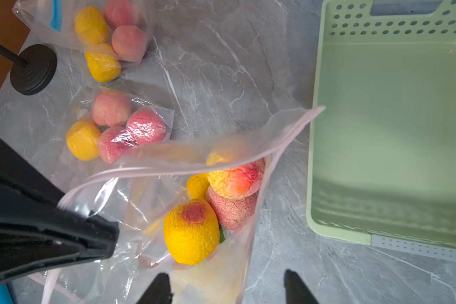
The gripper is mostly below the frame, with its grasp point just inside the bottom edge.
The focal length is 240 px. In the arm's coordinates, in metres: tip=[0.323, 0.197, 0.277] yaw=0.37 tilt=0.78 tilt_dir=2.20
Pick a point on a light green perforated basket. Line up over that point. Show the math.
Light green perforated basket: at (427, 176)
Where the gripper would land: (271, 241)
Error right in the image ≈ 0.207 m
Error up in the image ≈ 0.082 m
Image right, in the arm's axes = (cos(yaw), sin(yaw)) = (cos(0.37), sin(0.37)) = (0.932, 0.362)
Image up, in the arm's axes = (-sin(yaw), cos(yaw)) = (-0.362, 0.932)
Move = error right · image right + error up · image up = 0.207 · (0.932, 0.362) + 0.082 · (-0.362, 0.932) = (0.163, 0.151) m
Goal = tip + move = (0.323, 0.197) + (0.163, 0.151) = (0.486, 0.348) m
Distance to move = √(0.163² + 0.151²) = 0.222 m
Lined up before moving (within 0.02 m)? 0.222 ≥ 0.02, so no
